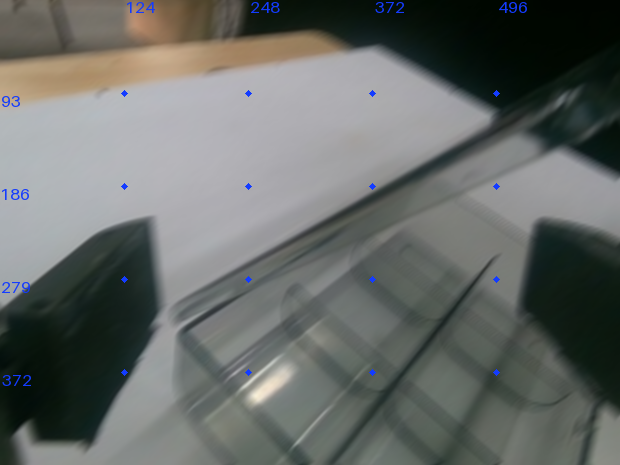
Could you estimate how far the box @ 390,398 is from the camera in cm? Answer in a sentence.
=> Along the camera's viewing axis, the box @ 390,398 is 19.0 cm out.
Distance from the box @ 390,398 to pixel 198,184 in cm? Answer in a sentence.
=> Between pixel 198,184 and the box @ 390,398, the distance is 16.8 cm.
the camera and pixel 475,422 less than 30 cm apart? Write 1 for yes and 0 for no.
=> 1
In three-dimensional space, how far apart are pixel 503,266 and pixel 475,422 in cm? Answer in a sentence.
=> Pixel 475,422 lies at a distance from pixel 503,266 of about 10.5 cm.
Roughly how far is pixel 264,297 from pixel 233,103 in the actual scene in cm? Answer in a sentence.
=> The direct distance between pixel 264,297 and pixel 233,103 works out to 20.6 cm.
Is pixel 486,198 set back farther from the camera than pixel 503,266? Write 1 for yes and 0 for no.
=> 1
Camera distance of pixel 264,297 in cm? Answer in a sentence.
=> Pixel 264,297 lies at roughly 21.4 cm from the camera.
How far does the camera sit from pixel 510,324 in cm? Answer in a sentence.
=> The estimated depth of pixel 510,324 from the camera is 24.6 cm.
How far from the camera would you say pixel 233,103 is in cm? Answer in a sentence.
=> Seen from the camera, pixel 233,103 lies at a depth of 35.6 cm.
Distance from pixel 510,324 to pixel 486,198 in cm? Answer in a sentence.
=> Pixel 510,324 lies at a distance from pixel 486,198 of about 14.1 cm.
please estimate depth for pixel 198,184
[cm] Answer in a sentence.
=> The distance between the lens and pixel 198,184 is 26.6 cm.
